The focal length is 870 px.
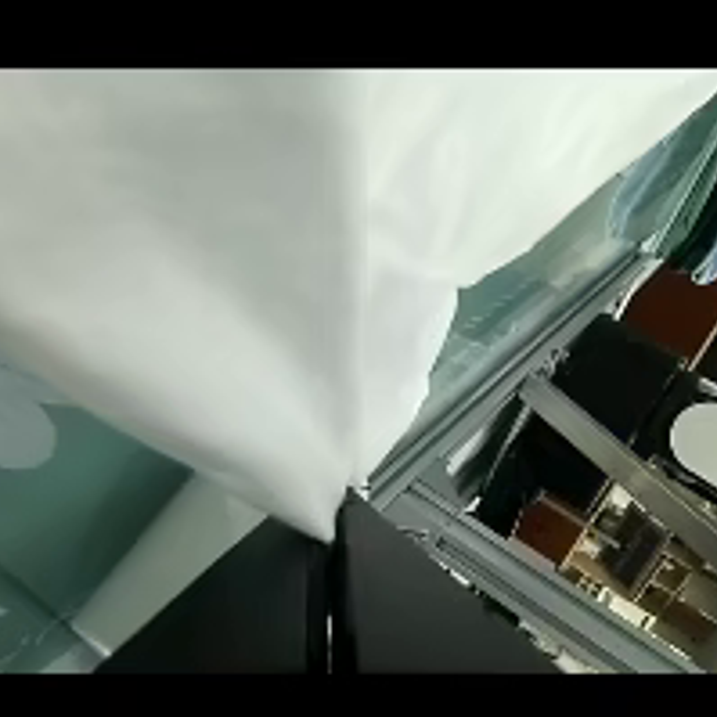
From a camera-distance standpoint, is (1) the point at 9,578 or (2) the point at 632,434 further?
(2) the point at 632,434

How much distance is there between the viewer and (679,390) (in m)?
0.607

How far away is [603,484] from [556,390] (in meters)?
0.103

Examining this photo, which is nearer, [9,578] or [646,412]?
[9,578]

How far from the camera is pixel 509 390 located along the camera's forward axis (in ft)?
1.739

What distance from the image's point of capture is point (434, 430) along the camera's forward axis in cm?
46.8

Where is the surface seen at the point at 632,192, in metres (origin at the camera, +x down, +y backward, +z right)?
(-0.117, -0.620, 0.193)

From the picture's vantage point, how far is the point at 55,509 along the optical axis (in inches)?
7.79

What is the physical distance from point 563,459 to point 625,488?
9.8 centimetres

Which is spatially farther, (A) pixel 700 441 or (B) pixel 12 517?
(A) pixel 700 441

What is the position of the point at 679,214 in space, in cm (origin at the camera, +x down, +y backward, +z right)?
(-14.5, -88.4, 32.3)

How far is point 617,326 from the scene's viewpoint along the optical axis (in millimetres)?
643

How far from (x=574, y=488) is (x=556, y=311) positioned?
134 millimetres

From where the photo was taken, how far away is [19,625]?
8.34 inches

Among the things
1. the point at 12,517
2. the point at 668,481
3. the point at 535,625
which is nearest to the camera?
the point at 12,517

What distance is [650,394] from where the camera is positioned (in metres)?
0.606

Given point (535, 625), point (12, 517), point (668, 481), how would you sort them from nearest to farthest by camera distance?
1. point (12, 517)
2. point (535, 625)
3. point (668, 481)

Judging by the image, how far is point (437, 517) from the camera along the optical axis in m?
0.411

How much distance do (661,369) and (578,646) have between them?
0.948ft

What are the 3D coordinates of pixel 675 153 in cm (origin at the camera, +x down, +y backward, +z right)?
(-16.1, -68.9, 24.8)

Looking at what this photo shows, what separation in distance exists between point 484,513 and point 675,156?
1.052 feet

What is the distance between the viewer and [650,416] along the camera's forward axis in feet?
1.969

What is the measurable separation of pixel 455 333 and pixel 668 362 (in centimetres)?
27.0
